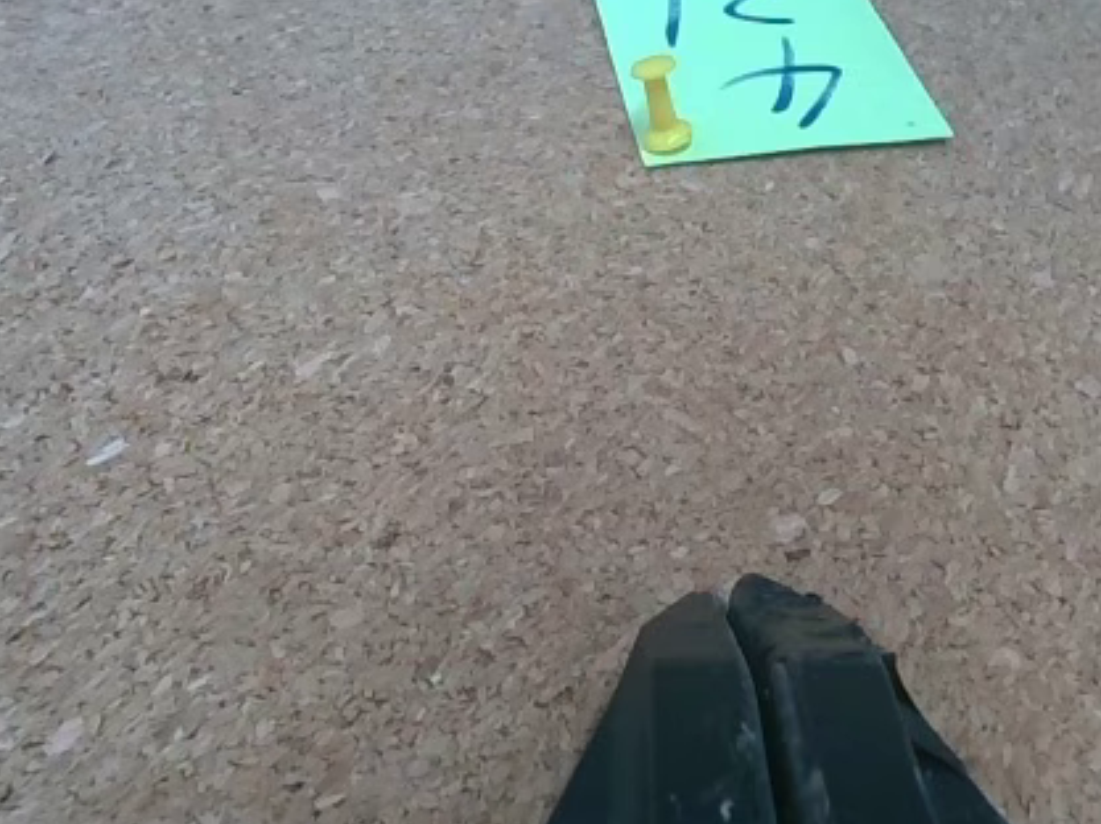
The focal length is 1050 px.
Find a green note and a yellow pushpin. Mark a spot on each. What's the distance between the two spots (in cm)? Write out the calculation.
Green note: pixel (796, 54), depth ≈ 17.9 cm
Yellow pushpin: pixel (664, 106), depth ≈ 15.5 cm
Offset across the image ≈ 3.0 cm
Depth offset = 17.9 − 15.5 = 2.4 cm
Distance = √(offset across the image² + depth offset²) = √(3.0² + 2.4²) = 3.8 cm
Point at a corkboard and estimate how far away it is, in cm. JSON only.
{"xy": [283, 505], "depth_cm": 11.3}
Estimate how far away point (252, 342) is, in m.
0.129
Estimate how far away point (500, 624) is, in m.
0.105
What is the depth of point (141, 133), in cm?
15.5
